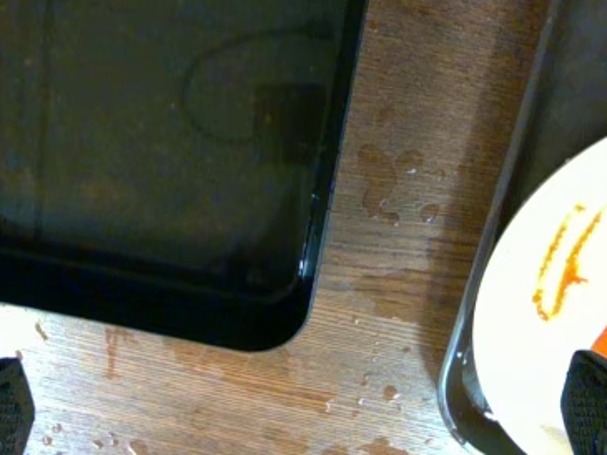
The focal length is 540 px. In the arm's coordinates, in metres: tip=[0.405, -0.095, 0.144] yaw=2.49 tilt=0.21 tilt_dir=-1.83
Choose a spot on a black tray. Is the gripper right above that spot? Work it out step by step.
Black tray: pixel (100, 92)
Going straight down, the gripper lands at: (326, 193)
Gap right in the image ≈ -0.101 m
Gap up in the image ≈ 0.038 m
Image right, in the arm's axes = (cos(yaw), sin(yaw)) = (cos(2.49), sin(2.49)) = (-0.795, 0.606)
Image up, in the arm's axes = (-sin(yaw), cos(yaw)) = (-0.606, -0.795)
Move = gap right × image right + gap up × image up = -0.101 × (-0.795, 0.606) + 0.038 × (-0.606, -0.795) = (0.057, -0.091) m
Goal = tip + move = (0.405, -0.095) + (0.057, -0.091) = (0.462, -0.186) m
Length of the move = √(0.057² + (-0.091)²) = 0.107 m
Lined up (within 0.02 m)? 0.107 ≥ 0.02, so no
